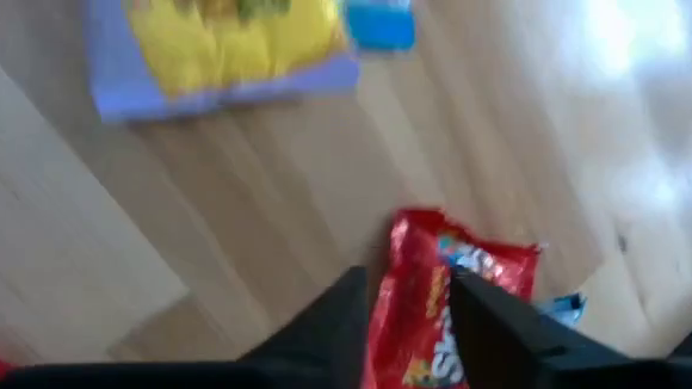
- Would you say the end effector should go up or down, in its camera view, to point directly at the blue bar at (381,24)?
- up
- Would you say the end effector should go up or down, in its camera view, to point directly at the yellow packet at (226,43)?
- up
- Relative to the gripper, how far over to the left or right is the blue bar at (381,24)?
- left by 9 mm
